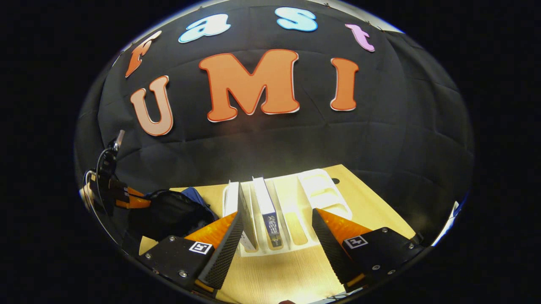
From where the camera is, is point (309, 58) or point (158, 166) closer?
point (309, 58)

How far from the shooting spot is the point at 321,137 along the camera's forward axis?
2.069 ft

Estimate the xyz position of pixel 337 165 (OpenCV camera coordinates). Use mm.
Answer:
(423, 71, 788)

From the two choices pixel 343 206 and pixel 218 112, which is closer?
pixel 343 206

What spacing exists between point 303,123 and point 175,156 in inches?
24.72

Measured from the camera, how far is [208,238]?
0.273 feet

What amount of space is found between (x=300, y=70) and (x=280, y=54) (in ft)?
0.34

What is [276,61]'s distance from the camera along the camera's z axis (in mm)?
374

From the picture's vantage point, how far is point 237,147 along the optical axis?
585 millimetres

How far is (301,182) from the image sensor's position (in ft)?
1.38

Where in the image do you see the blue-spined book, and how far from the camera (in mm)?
(269,215), 252 mm

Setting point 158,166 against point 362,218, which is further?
point 158,166

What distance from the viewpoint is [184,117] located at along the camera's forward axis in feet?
1.46

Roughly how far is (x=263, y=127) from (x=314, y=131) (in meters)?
0.24

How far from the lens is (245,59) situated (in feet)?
1.16

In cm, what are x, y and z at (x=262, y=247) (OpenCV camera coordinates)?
(-2.7, 35.2, 36.3)

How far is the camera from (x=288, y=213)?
0.50 metres

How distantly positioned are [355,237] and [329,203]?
324 mm
